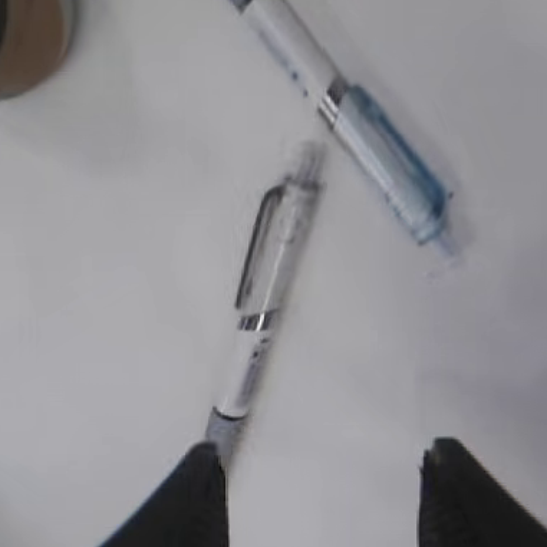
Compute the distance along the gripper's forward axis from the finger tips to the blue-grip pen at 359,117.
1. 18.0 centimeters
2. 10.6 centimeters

2

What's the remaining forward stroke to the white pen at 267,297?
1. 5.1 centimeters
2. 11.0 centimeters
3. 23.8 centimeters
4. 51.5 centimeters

2

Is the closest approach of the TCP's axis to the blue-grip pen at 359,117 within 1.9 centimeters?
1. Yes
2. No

2

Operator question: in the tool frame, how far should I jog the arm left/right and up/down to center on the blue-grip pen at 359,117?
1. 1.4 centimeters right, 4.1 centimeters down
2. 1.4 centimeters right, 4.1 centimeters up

2

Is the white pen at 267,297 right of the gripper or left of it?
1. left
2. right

1

